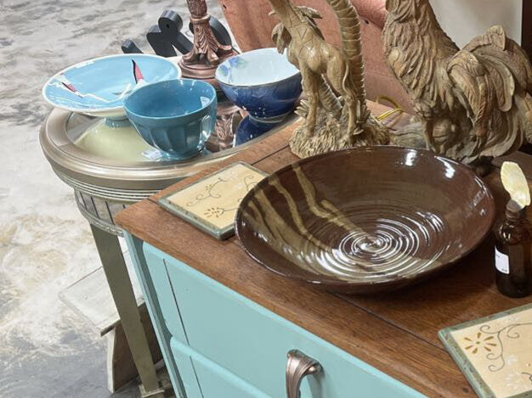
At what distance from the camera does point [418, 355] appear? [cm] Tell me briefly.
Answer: Point [418, 355] lies at roughly 164.3 centimeters from the camera.
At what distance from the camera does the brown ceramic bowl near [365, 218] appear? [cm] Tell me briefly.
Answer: The brown ceramic bowl near [365, 218] lies at roughly 184.8 centimeters from the camera.
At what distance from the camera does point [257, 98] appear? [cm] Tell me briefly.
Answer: Point [257, 98] lies at roughly 217.4 centimeters from the camera.
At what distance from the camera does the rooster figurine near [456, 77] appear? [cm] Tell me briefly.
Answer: The rooster figurine near [456, 77] lies at roughly 177.3 centimeters from the camera.
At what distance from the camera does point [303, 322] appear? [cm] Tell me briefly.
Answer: Point [303, 322] lies at roughly 171.3 centimeters from the camera.
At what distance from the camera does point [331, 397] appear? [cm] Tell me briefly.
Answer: Point [331, 397] lies at roughly 179.1 centimeters from the camera.
